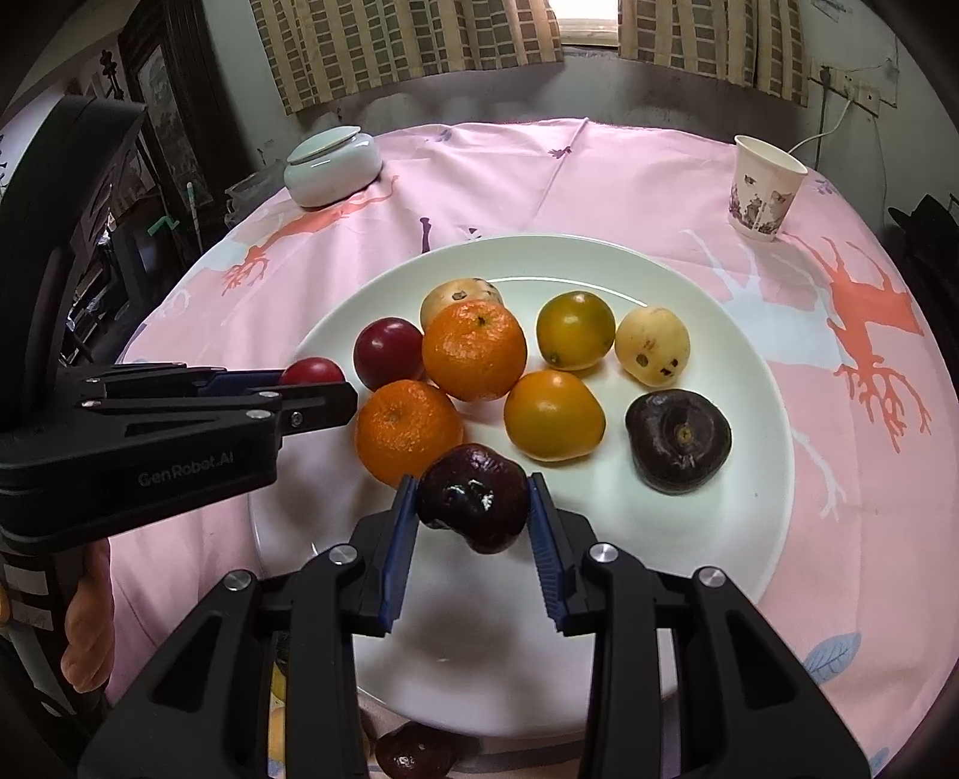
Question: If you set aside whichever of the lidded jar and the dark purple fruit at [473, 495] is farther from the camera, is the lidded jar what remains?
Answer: no

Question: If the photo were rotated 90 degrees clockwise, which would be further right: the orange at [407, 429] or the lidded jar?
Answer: the lidded jar

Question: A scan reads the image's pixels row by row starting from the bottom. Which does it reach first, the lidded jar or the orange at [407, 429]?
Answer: the orange

